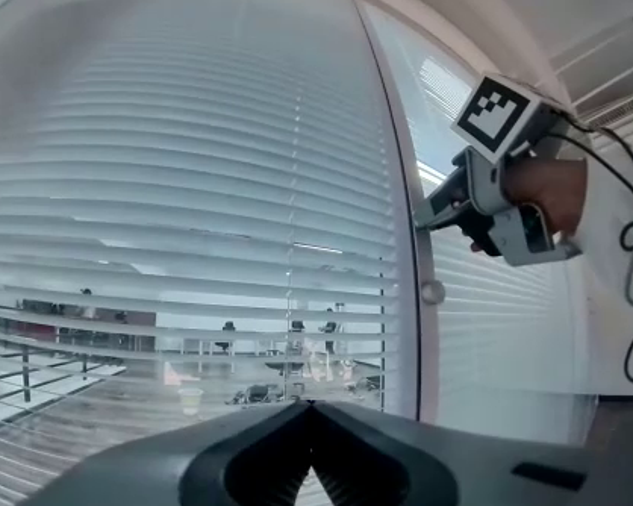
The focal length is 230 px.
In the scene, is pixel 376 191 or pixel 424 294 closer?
pixel 424 294

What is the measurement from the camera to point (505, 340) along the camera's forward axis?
0.401 meters

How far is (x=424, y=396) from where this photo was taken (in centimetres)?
23.5

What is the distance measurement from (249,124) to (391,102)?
26.8 cm

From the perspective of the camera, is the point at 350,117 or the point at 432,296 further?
the point at 350,117

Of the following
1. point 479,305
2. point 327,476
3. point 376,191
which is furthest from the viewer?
point 479,305

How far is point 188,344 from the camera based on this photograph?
0.181m

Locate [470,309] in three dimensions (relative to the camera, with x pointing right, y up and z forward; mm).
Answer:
(279, -95, 363)

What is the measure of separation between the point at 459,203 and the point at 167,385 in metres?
0.332

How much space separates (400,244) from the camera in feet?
1.015

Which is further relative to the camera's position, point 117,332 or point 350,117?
point 350,117

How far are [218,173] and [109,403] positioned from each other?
0.259m

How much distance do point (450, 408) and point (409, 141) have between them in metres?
0.442

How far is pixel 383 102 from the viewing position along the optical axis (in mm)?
389

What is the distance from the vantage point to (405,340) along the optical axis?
269 millimetres

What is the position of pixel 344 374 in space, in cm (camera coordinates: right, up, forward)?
(3.3, -13.6, 23.2)

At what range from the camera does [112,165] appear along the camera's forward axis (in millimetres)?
194

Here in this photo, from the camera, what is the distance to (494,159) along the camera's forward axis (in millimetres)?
151

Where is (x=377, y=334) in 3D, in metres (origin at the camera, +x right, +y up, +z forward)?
(0.076, -0.098, 0.263)

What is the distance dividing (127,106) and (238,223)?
0.220 m

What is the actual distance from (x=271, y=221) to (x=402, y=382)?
0.832 ft

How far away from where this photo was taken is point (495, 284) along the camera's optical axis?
42.4 centimetres

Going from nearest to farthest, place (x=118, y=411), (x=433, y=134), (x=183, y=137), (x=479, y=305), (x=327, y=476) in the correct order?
(x=327, y=476), (x=118, y=411), (x=183, y=137), (x=479, y=305), (x=433, y=134)
